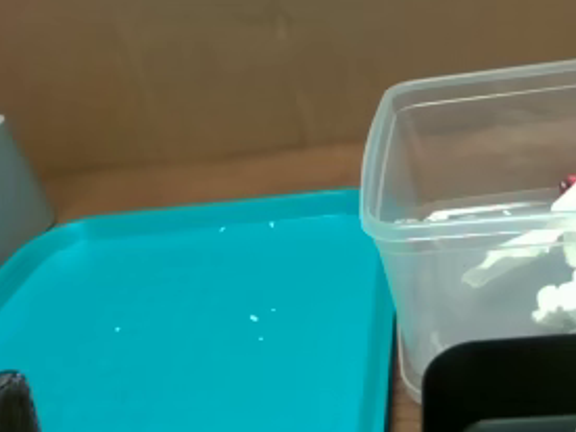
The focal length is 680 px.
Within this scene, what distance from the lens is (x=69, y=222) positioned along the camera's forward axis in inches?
24.80

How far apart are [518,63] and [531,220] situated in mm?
334

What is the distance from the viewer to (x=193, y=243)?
1.748 feet

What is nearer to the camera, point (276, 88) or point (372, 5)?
point (372, 5)

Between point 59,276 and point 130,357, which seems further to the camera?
point 59,276

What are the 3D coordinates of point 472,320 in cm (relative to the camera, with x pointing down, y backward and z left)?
(5.0, -32.0, -8.9)

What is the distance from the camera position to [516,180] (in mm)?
456

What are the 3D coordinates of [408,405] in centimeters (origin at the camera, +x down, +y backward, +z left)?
(9.3, -33.9, -6.0)

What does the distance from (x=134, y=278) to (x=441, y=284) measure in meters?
0.268

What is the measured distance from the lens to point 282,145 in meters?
0.664

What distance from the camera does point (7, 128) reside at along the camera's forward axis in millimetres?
586

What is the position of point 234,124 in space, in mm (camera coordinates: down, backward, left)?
(-90, -662, 50)

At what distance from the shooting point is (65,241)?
0.572 meters

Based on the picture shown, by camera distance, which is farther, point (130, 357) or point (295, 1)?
point (295, 1)

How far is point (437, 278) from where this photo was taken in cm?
30.5

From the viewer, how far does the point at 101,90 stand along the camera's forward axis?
67.4 cm

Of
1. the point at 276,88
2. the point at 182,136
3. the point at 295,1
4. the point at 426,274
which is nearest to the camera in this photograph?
the point at 426,274

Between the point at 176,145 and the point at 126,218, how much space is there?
14.4 centimetres

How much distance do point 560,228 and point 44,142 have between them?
57.9 centimetres

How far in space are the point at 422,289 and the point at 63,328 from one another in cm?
26.7

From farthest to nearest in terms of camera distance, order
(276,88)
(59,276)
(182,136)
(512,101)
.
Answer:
(182,136)
(276,88)
(59,276)
(512,101)

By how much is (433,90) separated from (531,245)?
17.2 cm

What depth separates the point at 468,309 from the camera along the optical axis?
0.316 meters
